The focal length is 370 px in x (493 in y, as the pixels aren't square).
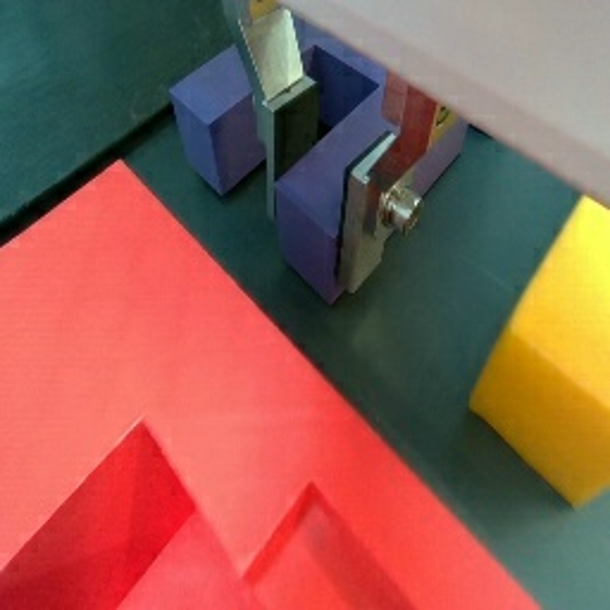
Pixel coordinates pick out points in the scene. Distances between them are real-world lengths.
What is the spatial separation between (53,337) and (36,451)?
21mm

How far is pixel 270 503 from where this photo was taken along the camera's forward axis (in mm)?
66

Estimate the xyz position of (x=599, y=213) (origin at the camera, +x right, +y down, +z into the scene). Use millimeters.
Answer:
(93, -22, 114)

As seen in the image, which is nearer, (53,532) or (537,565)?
(53,532)

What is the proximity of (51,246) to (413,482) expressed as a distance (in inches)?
3.94

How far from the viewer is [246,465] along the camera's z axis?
0.070m

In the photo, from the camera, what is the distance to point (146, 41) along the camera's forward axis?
21.0cm

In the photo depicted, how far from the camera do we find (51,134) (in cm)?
18.9

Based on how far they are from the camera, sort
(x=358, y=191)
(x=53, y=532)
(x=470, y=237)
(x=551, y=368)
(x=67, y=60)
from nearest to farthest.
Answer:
(x=53, y=532)
(x=551, y=368)
(x=358, y=191)
(x=470, y=237)
(x=67, y=60)

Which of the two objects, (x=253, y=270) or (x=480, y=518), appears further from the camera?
(x=253, y=270)

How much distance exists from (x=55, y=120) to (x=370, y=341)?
7.06 inches

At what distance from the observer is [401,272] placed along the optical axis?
0.157 meters

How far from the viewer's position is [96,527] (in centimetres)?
7.9

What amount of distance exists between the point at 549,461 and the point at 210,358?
3.97 inches

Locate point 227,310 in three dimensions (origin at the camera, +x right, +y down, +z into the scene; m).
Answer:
(-0.016, 0.001, 0.086)

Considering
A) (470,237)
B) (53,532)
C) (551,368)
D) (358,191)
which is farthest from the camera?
(470,237)

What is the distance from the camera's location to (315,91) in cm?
15.3

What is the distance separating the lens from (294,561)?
7.0cm

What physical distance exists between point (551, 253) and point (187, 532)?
0.407 feet

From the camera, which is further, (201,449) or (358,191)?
(358,191)

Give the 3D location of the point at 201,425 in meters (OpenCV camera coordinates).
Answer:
(-0.019, 0.018, 0.074)

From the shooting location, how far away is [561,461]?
4.16 inches

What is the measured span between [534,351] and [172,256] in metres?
0.095
